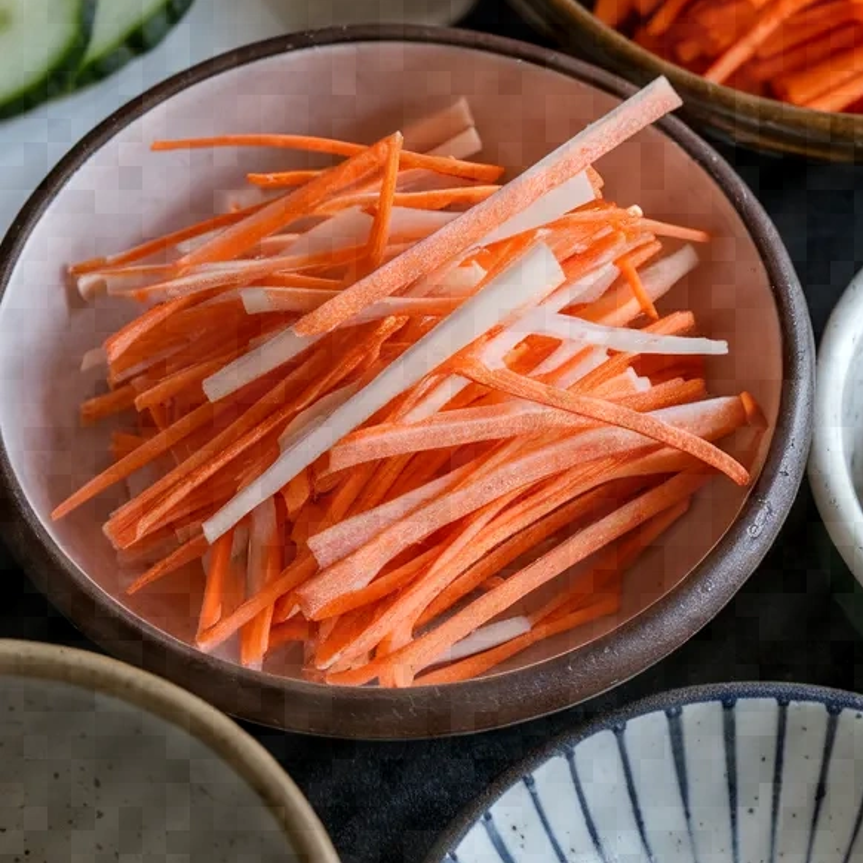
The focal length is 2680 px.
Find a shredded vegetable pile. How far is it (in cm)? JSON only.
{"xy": [409, 399], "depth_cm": 40.3}
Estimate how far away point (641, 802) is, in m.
0.406
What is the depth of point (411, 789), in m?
0.427
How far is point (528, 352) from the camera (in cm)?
41.5
